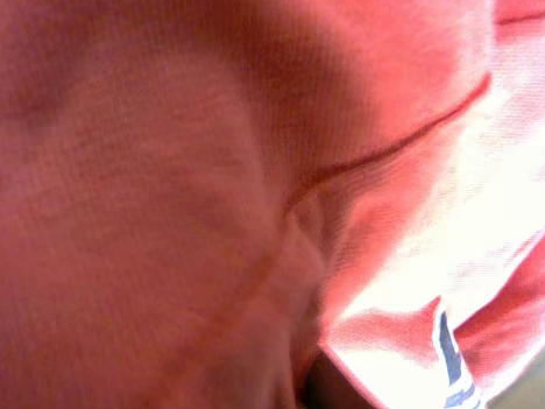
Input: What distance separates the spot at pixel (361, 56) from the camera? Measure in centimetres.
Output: 10.3 centimetres.
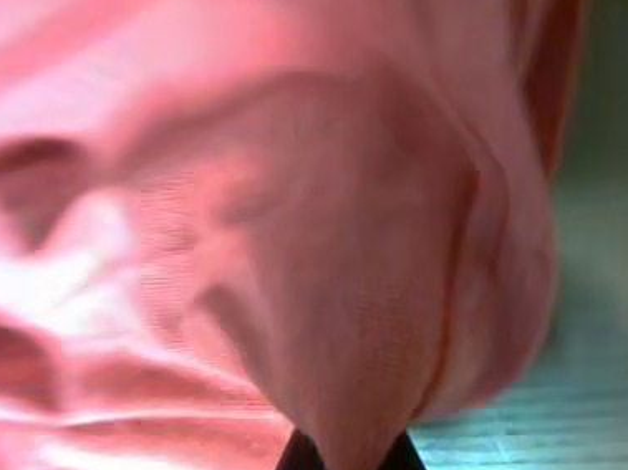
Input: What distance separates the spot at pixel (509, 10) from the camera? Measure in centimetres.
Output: 12.4 centimetres.
